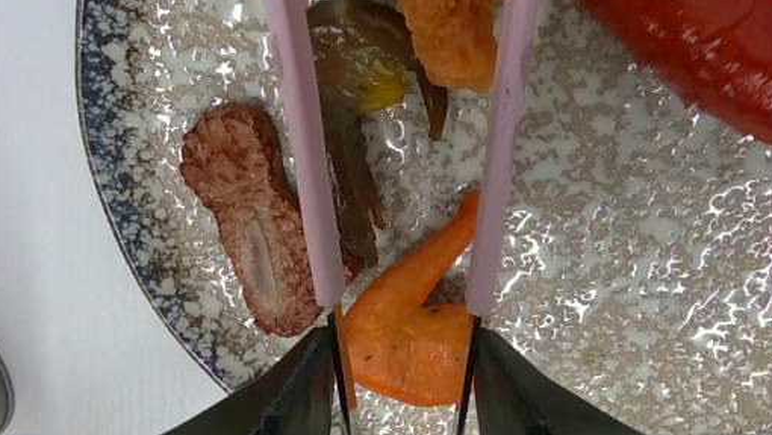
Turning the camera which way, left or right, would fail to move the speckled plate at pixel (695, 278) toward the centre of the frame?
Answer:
Left
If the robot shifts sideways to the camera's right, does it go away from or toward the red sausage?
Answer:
Toward
